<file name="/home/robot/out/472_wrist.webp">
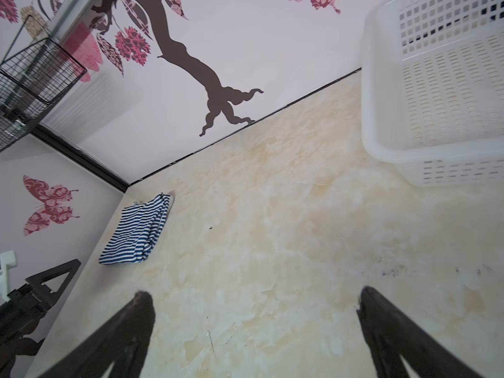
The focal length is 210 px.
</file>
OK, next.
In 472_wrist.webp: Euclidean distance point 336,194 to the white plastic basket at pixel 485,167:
0.166m
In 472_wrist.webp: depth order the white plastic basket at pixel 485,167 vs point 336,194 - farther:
Point 336,194
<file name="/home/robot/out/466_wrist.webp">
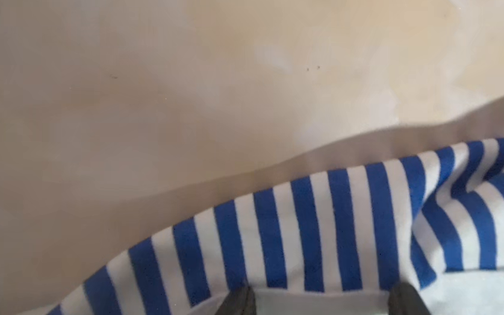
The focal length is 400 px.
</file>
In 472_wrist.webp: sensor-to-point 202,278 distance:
0.395m
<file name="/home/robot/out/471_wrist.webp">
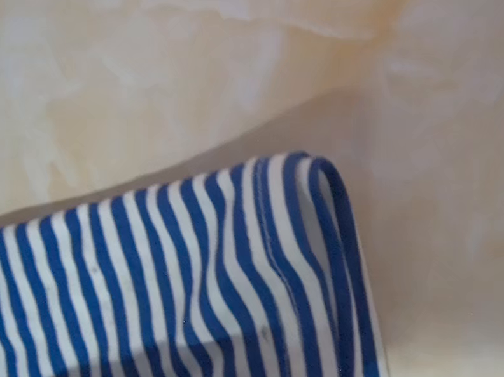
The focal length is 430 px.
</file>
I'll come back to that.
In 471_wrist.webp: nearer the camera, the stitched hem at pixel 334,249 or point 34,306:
The stitched hem at pixel 334,249
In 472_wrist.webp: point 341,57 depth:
0.495m
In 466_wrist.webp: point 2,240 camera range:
0.105m
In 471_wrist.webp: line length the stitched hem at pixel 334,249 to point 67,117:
0.099m
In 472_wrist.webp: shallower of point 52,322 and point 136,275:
Point 136,275
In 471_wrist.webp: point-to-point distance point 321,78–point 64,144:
0.089m
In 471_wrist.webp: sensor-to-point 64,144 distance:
0.153m
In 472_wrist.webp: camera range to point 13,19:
0.499m
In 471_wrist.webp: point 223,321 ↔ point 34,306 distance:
0.069m
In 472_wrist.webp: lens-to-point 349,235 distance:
0.288m
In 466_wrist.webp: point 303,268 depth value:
0.100m
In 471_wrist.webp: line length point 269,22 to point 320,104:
0.028m
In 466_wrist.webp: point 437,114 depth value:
0.102m
